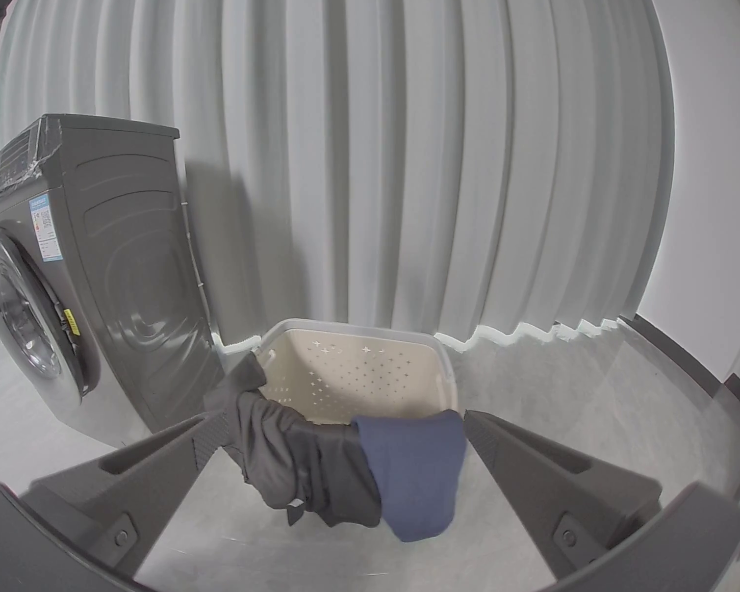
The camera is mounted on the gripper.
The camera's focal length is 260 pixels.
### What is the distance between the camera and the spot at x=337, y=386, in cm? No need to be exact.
65

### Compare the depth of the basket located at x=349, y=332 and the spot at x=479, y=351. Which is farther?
spot at x=479, y=351

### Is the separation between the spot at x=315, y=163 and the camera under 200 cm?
yes

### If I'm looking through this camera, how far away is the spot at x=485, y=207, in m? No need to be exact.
0.83

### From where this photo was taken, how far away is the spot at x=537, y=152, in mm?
770

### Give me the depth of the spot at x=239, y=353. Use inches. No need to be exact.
38

